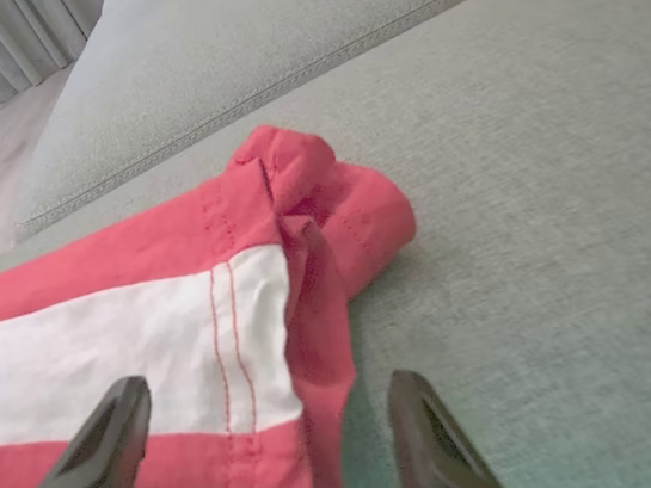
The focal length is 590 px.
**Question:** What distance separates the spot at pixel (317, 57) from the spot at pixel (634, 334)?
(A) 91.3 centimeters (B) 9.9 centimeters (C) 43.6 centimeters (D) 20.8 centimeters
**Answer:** (C)

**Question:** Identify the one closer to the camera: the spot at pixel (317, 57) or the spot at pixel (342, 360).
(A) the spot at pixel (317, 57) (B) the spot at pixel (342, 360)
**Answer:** (B)

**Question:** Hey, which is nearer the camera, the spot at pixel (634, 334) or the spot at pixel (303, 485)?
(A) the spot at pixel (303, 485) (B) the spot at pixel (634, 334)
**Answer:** (A)

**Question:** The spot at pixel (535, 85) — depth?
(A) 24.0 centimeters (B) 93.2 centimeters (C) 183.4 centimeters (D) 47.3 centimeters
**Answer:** (A)

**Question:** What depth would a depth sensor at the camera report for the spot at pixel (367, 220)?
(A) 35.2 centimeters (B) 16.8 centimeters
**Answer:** (B)

